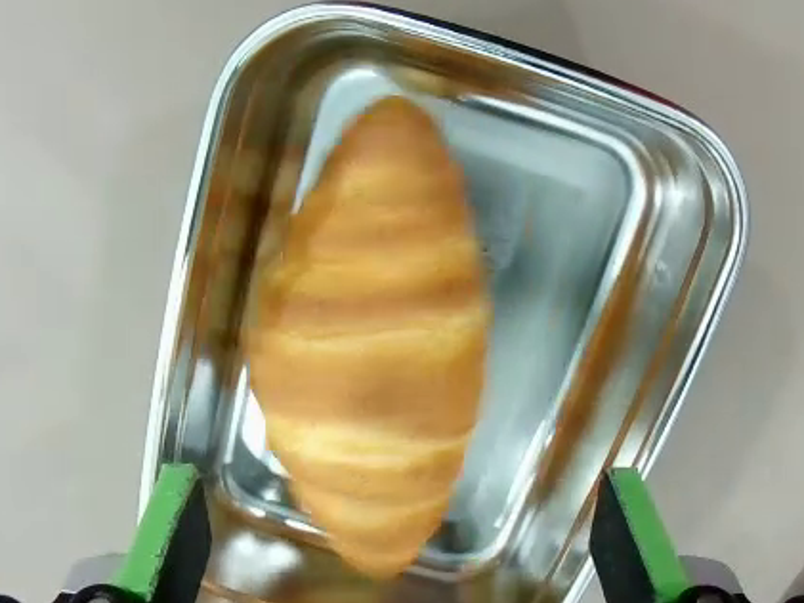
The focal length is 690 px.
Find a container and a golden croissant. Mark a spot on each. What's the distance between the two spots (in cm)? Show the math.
Container: pixel (608, 201), depth ≈ 19.7 cm
Golden croissant: pixel (367, 342), depth ≈ 17.0 cm
Difference in the image plane ≈ 7.9 cm
Depth difference = 19.7 − 17.0 = 2.7 cm
Straight-line distance = √(difference in the image plane² + depth difference²) = √(7.9² + 2.7²) = 8.3 cm
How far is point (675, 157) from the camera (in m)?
0.168
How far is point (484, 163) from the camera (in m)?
0.198
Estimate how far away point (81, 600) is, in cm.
8.7
